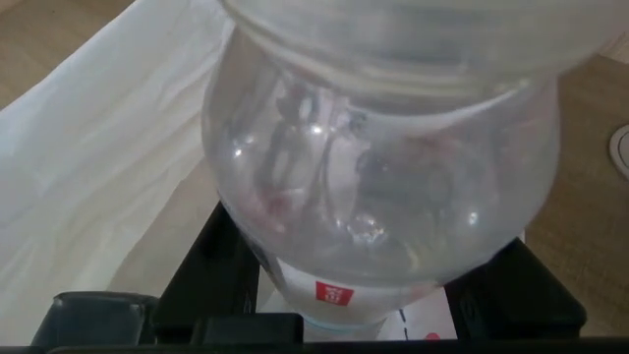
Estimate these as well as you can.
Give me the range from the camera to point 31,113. Approx. 12.7 centimetres
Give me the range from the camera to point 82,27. Approx. 34.6 centimetres
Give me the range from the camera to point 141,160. Approx. 16.4 centimetres
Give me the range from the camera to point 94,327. Approx. 9.2 centimetres
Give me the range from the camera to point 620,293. Approx. 17.7 centimetres
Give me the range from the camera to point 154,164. Approx. 17.2 centimetres
